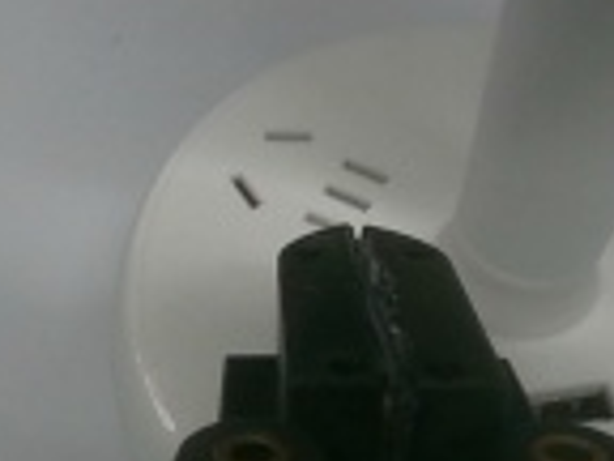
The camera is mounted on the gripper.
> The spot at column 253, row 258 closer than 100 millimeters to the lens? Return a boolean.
False
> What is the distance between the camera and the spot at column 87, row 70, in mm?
About 207 millimeters.
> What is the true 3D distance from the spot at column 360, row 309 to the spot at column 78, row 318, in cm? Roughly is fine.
About 9 centimeters.
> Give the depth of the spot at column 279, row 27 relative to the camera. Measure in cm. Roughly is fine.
About 22 centimeters.
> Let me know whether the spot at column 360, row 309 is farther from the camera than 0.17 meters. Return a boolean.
False
